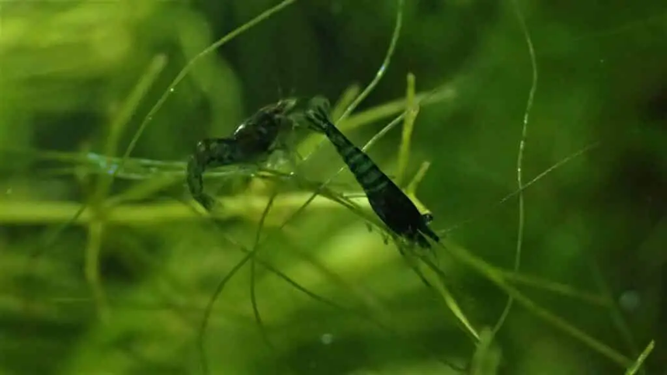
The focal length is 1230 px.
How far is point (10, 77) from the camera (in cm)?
14.9
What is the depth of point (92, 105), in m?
0.151
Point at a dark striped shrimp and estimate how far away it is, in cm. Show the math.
Location: (375, 182)
Edges: (311, 102), (429, 246)
Size in pixels = sqrt((429 - 311)^2 + (246 - 102)^2) = 186 px
True size: about 2.0 cm
Depth = focal length * true size / size in pixels = 1230 * 2.0 / 186 = 13.2 cm
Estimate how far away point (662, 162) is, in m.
0.145
